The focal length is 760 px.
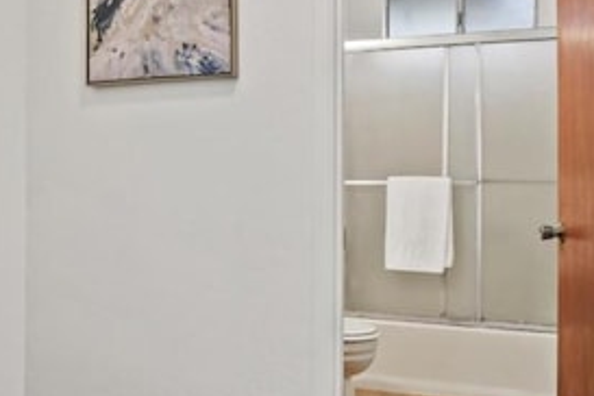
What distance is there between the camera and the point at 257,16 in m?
2.02

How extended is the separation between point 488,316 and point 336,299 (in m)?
2.29

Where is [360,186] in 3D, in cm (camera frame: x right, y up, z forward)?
(35, 7, 443)

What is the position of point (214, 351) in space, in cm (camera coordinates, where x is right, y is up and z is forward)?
(-23, -42, 208)

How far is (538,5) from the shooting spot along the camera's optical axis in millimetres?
4393

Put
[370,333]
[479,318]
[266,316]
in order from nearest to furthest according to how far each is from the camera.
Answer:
[266,316] → [370,333] → [479,318]

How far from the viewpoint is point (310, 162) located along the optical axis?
198cm

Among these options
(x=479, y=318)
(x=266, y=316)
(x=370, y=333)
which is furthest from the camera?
(x=479, y=318)

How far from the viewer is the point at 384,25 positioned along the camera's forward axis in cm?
467

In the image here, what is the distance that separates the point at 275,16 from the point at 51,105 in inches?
29.6

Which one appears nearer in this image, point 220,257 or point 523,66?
point 220,257

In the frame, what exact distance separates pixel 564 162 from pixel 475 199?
5.84 feet

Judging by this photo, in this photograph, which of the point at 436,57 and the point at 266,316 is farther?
the point at 436,57

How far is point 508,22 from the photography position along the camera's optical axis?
444 cm

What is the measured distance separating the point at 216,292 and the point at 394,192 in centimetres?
235

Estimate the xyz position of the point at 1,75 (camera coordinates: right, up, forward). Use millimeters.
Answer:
(-874, 364, 2141)

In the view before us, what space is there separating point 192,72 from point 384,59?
8.17 ft

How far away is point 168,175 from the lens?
212cm

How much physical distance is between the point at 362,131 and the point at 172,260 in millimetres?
2487

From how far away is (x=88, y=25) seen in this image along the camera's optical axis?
219 cm

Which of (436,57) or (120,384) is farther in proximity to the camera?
(436,57)

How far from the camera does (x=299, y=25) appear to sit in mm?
1987

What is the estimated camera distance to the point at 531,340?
12.6 feet
